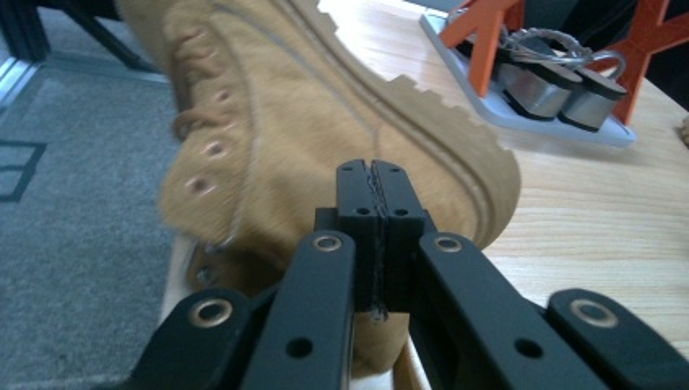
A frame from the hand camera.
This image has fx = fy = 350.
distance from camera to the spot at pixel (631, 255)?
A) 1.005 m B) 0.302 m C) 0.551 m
B) 0.302 m
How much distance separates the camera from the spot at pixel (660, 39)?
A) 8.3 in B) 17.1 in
B) 17.1 in
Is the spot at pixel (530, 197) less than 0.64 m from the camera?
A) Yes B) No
A) Yes
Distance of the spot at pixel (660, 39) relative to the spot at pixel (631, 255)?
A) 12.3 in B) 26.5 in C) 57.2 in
A) 12.3 in
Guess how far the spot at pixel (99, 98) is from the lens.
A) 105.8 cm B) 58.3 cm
A) 105.8 cm
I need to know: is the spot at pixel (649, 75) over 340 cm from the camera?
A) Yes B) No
B) No
